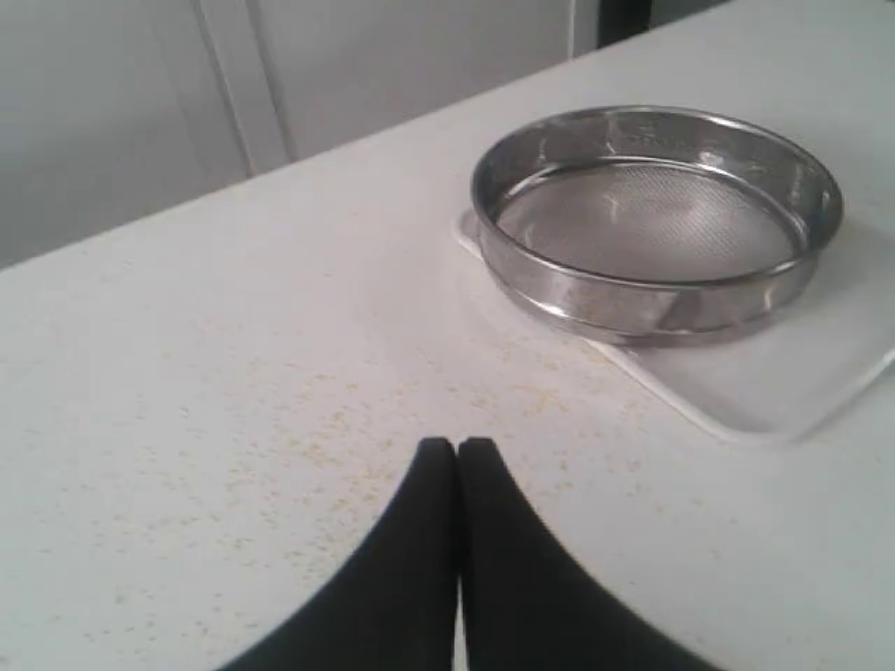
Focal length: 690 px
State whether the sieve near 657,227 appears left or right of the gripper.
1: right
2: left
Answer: 1
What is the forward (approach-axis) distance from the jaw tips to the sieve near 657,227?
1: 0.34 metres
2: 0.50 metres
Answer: 1
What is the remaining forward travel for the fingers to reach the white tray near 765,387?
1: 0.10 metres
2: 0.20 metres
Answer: 2
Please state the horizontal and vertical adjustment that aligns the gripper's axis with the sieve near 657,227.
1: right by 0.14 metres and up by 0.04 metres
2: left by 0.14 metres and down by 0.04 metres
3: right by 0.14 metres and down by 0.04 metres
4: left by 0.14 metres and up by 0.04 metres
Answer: 3
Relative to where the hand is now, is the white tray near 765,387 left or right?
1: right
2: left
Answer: 1
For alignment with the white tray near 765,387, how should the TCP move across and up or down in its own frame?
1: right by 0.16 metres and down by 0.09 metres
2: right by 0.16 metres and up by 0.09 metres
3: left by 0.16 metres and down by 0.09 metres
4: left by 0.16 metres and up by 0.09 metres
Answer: 1
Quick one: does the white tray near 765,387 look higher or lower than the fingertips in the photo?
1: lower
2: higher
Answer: 2
